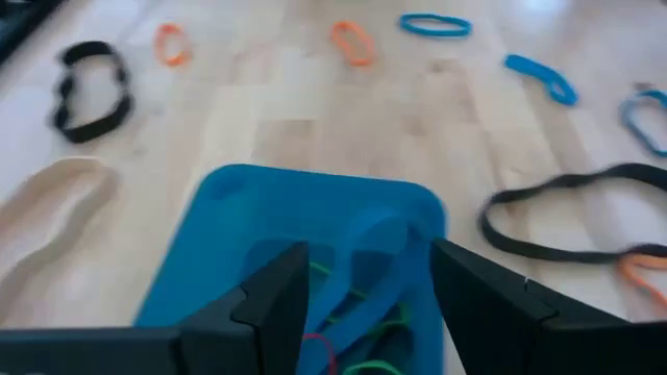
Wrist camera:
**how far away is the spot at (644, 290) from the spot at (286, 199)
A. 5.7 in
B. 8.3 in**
B.

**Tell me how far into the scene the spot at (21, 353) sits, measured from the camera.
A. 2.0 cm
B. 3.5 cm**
B.

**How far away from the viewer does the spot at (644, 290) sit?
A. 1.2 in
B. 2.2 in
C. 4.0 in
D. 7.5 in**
D.

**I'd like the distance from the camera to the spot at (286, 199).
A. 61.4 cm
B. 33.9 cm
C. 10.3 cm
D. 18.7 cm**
D.

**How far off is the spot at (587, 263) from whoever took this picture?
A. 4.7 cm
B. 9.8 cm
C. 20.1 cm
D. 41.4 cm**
C.

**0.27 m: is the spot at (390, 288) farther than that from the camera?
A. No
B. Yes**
A.

